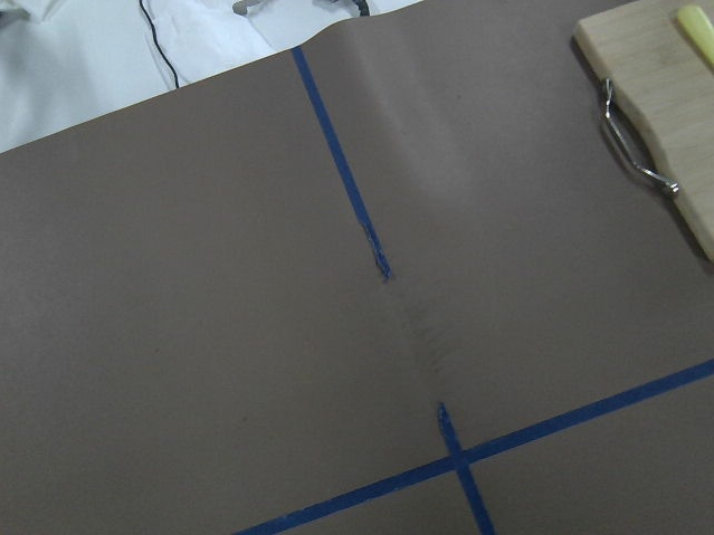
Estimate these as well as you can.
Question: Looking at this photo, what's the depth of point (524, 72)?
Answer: approx. 18.6 inches

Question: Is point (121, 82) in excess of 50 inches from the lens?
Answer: no

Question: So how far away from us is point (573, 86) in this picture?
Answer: approx. 18.2 inches

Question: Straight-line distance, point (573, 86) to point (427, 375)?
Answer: approx. 11.3 inches

